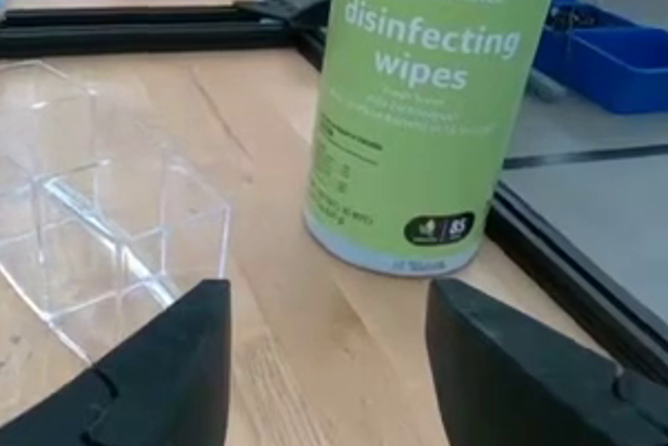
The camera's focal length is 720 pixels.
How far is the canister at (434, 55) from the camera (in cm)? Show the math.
True size ≈ 9.9 cm
Edge pixels: (327, 34), (527, 74)
Apparent size = √((527 − 327)² + (74 − 34)²) = 204 px
Depth = focal length × true size / apparent size = 720 × 9.9 / 204 = 34.9 cm
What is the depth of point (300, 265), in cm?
39.5
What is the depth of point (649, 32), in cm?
290.9
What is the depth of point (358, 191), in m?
0.375
